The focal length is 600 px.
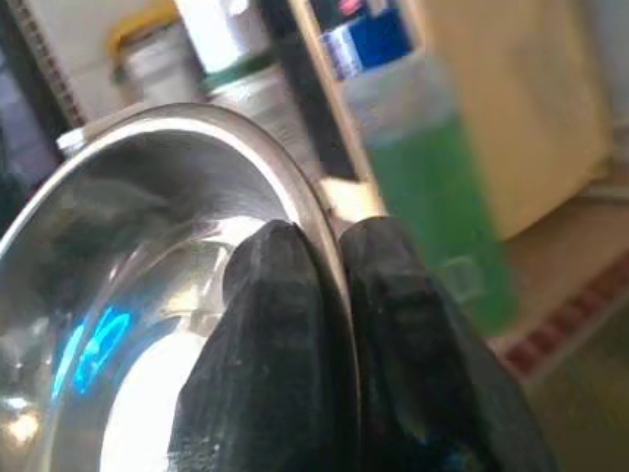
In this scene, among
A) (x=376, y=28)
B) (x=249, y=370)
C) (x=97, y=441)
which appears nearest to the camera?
(x=249, y=370)

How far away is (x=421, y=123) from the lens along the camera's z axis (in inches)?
12.50

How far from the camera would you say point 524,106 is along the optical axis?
16.11 inches

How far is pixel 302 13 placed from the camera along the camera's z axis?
18.02 inches

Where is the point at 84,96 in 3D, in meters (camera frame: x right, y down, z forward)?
(-0.357, -0.217, 0.894)

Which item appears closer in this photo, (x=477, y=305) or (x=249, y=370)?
(x=249, y=370)

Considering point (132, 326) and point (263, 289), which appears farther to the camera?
point (132, 326)

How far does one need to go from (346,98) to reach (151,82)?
0.58 metres

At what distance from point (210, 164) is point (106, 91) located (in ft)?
2.78

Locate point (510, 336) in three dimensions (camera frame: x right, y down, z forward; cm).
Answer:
(11.4, 5.8, 35.4)

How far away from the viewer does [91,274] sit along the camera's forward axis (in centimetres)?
17.9

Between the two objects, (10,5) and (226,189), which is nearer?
(226,189)

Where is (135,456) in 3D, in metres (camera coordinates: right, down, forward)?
(-0.049, 0.060, 0.162)

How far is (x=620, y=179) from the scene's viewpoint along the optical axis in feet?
1.55

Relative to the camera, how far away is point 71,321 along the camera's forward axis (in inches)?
7.14

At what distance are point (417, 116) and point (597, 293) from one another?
0.16 m

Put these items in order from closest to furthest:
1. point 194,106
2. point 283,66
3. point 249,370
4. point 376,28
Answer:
point 249,370
point 194,106
point 376,28
point 283,66

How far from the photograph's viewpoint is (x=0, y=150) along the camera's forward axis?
17.86 inches

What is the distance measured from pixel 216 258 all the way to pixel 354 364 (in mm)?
90

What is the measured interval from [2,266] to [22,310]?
0.049 feet

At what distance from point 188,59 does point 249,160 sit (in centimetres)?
76.9

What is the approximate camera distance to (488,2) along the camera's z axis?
1.266 feet

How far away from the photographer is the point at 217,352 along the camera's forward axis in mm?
68
